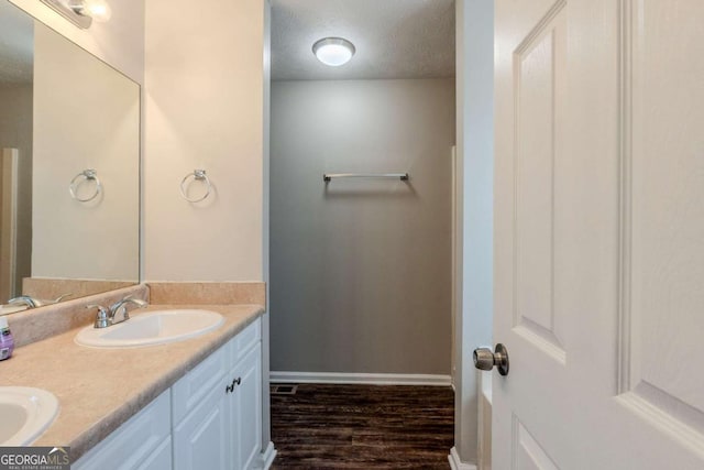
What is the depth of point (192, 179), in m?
1.744
